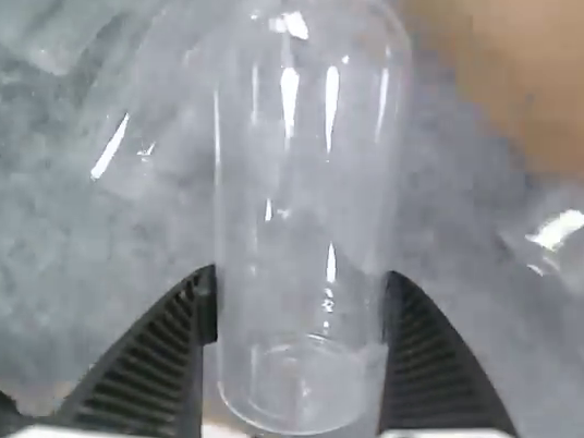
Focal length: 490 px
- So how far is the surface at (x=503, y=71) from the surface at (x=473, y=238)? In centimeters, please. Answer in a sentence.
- The distance of the surface at (x=503, y=71) from the surface at (x=473, y=238) is about 7.0 centimeters.
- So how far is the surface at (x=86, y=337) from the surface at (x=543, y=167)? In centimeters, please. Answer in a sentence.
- The distance of the surface at (x=86, y=337) from the surface at (x=543, y=167) is about 20.8 centimeters.
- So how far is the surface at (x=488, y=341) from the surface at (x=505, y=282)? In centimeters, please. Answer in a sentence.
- The distance of the surface at (x=488, y=341) from the surface at (x=505, y=282) is about 2.9 centimeters.
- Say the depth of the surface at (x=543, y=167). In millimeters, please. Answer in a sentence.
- The surface at (x=543, y=167) lies at roughly 206 millimeters from the camera.
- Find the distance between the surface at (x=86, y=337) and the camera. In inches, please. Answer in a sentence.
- The depth of the surface at (x=86, y=337) is 8.4 inches.
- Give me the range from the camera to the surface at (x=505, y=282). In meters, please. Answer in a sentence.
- The surface at (x=505, y=282) lies at roughly 0.220 meters from the camera.
